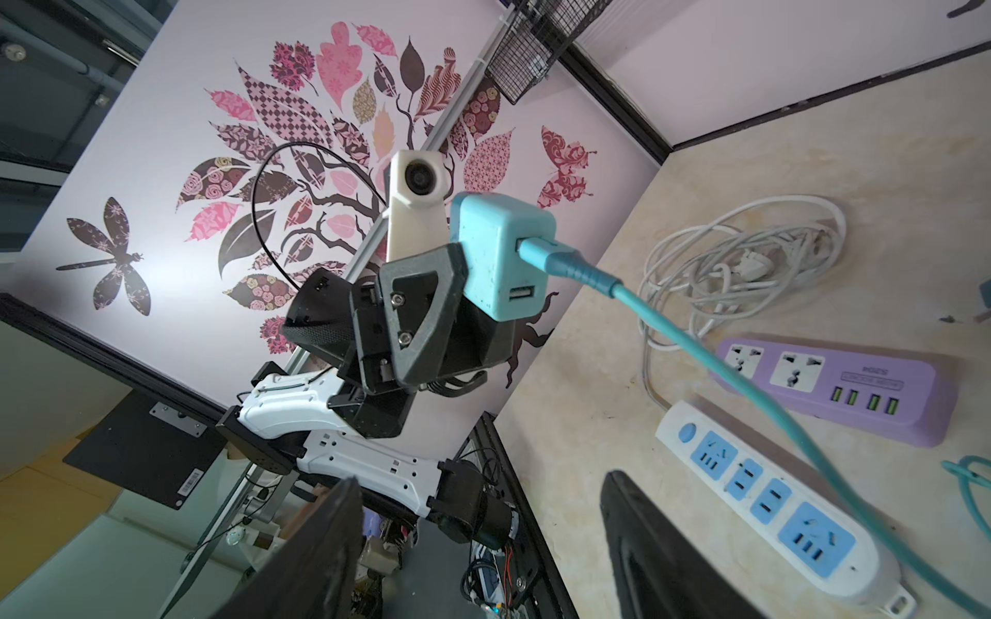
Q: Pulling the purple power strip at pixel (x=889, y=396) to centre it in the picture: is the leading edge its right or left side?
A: left
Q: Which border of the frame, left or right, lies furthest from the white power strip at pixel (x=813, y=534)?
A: left
